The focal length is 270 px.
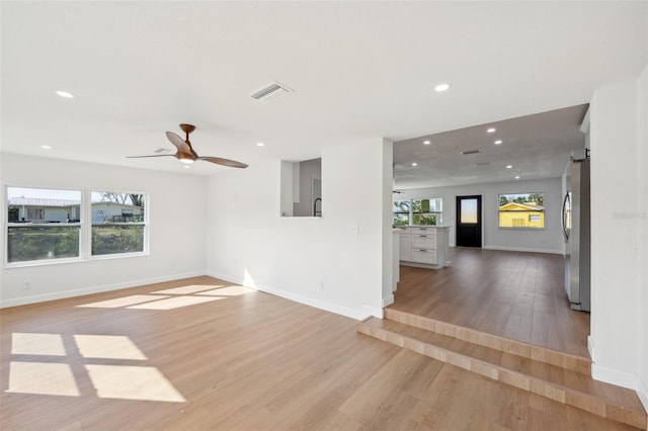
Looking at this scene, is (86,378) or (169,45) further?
(86,378)

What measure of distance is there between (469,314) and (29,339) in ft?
17.5

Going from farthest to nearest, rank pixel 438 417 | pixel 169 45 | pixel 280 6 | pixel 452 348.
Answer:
1. pixel 452 348
2. pixel 438 417
3. pixel 169 45
4. pixel 280 6

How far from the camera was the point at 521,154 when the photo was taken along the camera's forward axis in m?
5.25

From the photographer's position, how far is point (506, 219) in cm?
923

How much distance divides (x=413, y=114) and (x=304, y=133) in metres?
1.34

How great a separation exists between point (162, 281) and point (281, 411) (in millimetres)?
5245

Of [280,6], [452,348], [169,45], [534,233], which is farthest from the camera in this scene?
[534,233]

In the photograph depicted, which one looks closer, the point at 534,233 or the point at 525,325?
the point at 525,325

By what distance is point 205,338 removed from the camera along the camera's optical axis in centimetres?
325

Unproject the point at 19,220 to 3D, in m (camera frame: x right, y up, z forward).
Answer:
(-5.20, -0.08, 4.59)

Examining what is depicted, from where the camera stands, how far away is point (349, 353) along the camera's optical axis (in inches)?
114

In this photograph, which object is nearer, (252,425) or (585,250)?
(252,425)

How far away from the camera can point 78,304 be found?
4547 mm

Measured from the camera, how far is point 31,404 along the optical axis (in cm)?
211

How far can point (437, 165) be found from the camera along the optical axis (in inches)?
250

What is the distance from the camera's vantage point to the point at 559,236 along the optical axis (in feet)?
27.2

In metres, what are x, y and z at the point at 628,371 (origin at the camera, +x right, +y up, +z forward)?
(2.39, -1.23, 2.11)

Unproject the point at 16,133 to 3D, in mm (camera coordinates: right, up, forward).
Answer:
(-3849, 1034, 3369)

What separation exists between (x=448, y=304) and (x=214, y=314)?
134 inches

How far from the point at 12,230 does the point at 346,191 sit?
565 cm

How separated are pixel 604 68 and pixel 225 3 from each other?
8.34 ft

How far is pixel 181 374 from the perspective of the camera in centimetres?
250
